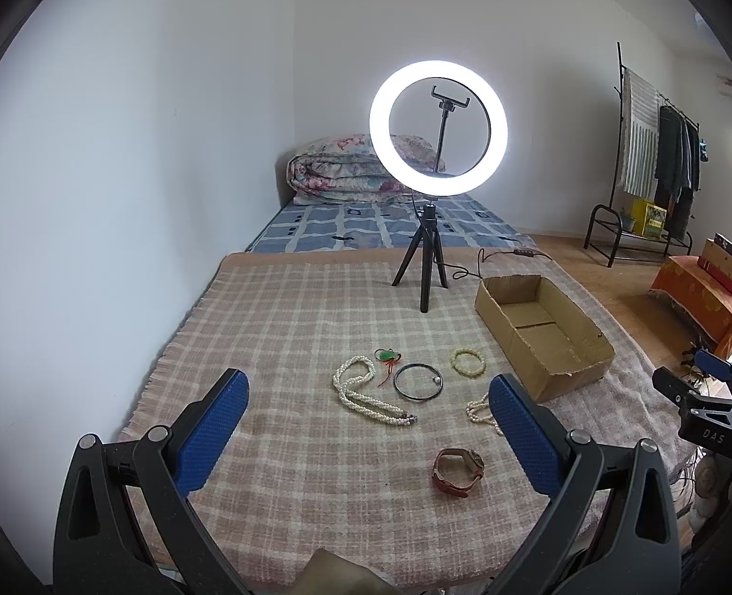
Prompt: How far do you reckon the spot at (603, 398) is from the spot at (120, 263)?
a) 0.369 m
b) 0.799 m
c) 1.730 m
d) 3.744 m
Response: b

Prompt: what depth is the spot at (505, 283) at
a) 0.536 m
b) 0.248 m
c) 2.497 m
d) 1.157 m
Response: a

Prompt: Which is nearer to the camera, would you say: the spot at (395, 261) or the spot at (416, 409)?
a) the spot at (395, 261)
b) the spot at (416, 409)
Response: b

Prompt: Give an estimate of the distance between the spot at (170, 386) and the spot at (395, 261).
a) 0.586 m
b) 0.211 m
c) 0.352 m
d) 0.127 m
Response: a

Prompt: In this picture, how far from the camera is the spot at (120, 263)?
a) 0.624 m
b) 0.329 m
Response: b

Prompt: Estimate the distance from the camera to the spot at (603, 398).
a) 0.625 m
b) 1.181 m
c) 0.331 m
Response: c

